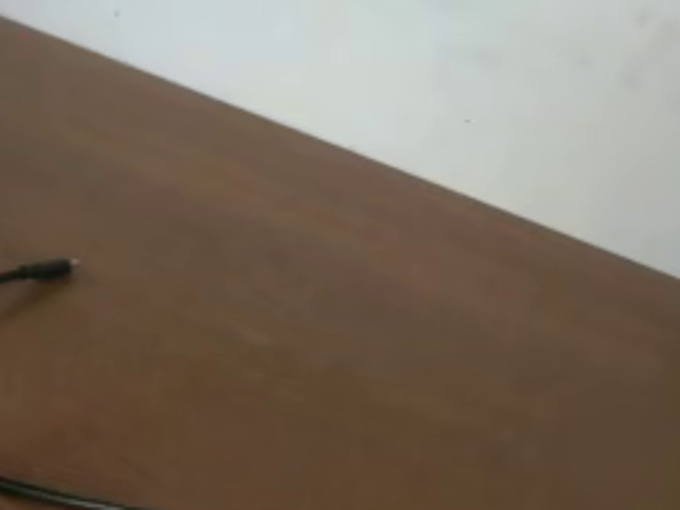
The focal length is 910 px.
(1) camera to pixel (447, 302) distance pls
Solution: 19.9 inches from the camera.
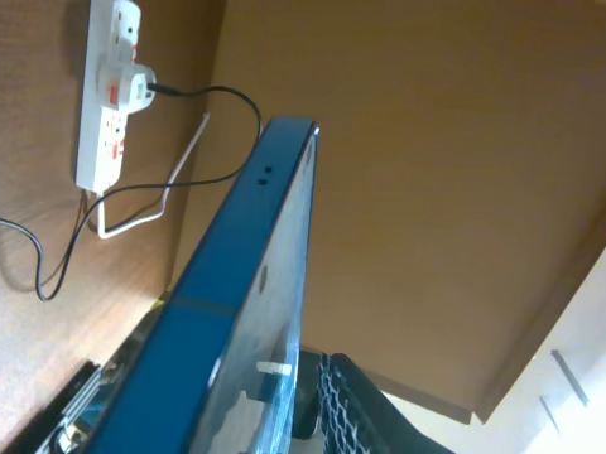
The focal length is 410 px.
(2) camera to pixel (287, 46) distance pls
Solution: 29.5 inches from the camera.
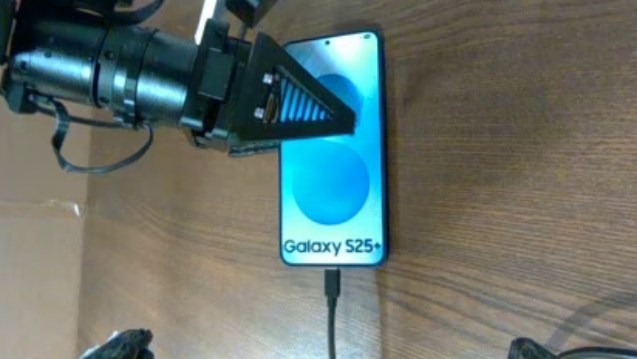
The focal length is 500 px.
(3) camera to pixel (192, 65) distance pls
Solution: 11.4 inches from the camera.
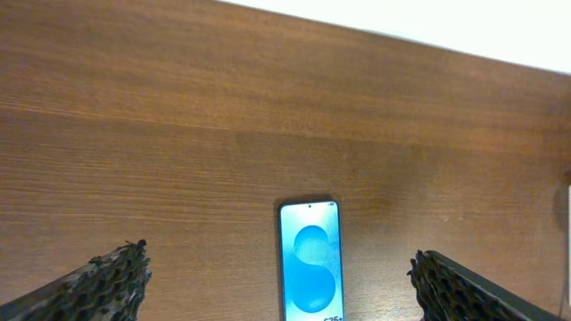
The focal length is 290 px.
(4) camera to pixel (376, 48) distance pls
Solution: 15.5 inches from the camera.
